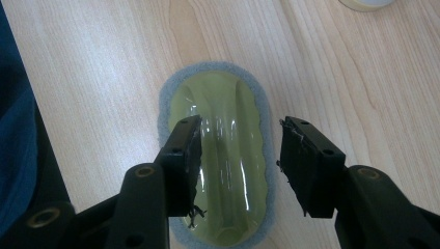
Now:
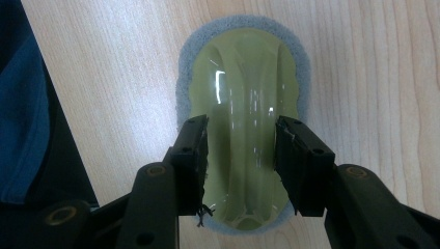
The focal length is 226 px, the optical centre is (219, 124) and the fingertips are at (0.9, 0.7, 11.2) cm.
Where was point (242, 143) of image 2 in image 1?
[214, 160]
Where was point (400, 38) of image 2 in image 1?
[334, 71]
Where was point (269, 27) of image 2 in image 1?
[229, 69]
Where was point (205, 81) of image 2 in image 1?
[182, 114]
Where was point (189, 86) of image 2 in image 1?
[168, 120]
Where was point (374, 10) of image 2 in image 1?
[310, 52]
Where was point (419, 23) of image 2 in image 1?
[345, 59]
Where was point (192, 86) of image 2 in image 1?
[171, 120]
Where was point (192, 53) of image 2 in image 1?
[169, 93]
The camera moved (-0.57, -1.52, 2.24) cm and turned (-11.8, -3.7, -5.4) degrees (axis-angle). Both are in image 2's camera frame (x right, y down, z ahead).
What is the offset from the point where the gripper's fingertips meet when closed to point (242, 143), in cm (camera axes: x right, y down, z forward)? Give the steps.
Match in image 1: (214, 160)
Lens distortion: small
Corrected for the turn = (214, 160) rotated by (11.8, 3.7, 5.4) degrees = (227, 113)
Shift in y = 113 - 143 = -30 px
Pixels from centre = 113 - 124 = -11 px
Depth = (focal length * move down - pixels from centre * move ahead) / shift = (226 * (-1.52) - (-11) * 2.24) / (-30) = (-343.52 - (-24.64)) / (-30) = -318.88 / (-30) = 10.6 cm
Right of the camera = (x - centre x) * depth / focal length = (242 - 219) * 10.6 / 226 = 1.1 cm
Down from the camera = (y - centre y) * depth / focal length = (143 - 124) * 10.6 / 226 = 0.9 cm
Offset = (right, down, depth) - fingertips = (1.1, 0.9, 10.6) - (0.9, 0.7, 11.2) = (0.2, 0.2, -0.6) cm
Between the fingers? yes
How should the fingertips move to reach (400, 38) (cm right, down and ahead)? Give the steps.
Match in image 1: (334, 71)
Lens distortion: small
Corrected for the turn = (334, 71) rotated by (11.8, 3.7, 5.4) degrees = (369, 29)
Shift in x = 369 - 400 = -31 px
Pixels from centre = 369 - 219 = 150 px
Depth = (focal length * move right - pixels from centre * move ahead) / shift = (226 * (-0.57) - 150 * 2.24) / (-31) = (-128.82 - 336) / (-31) = -464.82 / (-31) = 15.0 cm
Right of the camera = (x - centre x) * depth / focal length = (400 - 219) * 15.0 / 226 = 12.0 cm
Down from the camera = (y - centre y) * depth / focal length = (38 - 124) * 15.0 / 226 = -5.7 cm
Offset = (right, down, depth) - fingertips = (12.0, -5.7, 15.0) - (0.9, 0.7, 11.2) = (11.1, -6.4, 3.8) cm
Between the fingers? no
